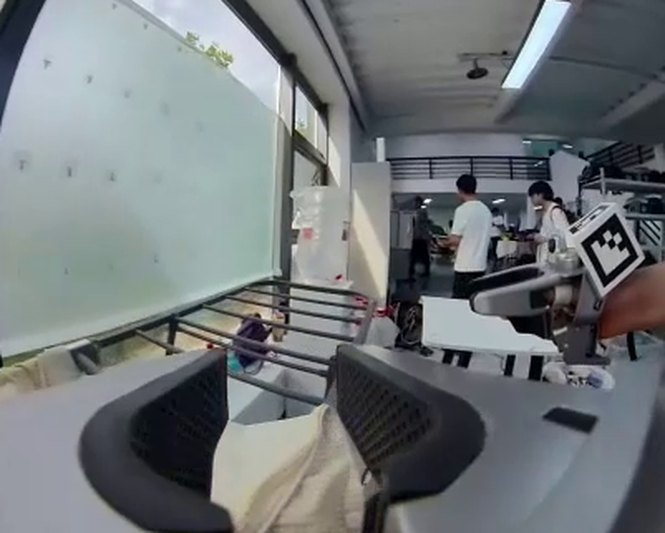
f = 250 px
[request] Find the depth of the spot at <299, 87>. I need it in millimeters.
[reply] approximately 1921 mm
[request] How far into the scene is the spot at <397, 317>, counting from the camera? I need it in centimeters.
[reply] approximately 254.8 cm
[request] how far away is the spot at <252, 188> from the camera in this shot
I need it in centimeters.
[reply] approximately 142.6 cm
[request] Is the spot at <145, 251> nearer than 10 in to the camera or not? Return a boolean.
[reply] false
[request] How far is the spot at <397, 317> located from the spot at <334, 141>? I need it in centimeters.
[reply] approximately 194.1 cm
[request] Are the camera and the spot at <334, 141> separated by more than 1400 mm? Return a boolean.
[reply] true
